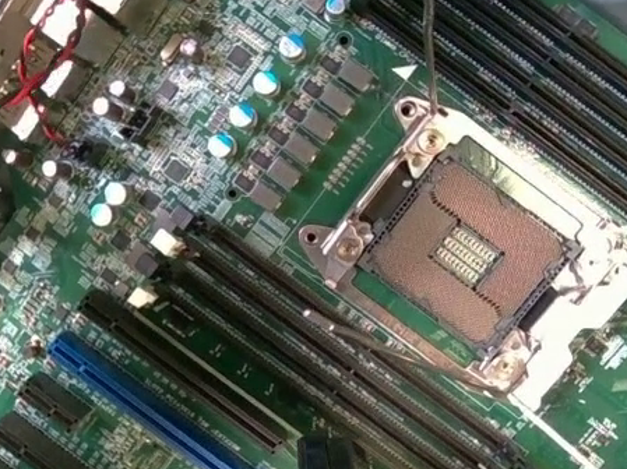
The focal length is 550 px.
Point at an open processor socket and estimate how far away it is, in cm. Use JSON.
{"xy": [469, 246], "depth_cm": 19.5}
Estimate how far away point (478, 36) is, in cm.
18.5
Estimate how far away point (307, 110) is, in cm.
19.6
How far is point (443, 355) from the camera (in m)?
0.200
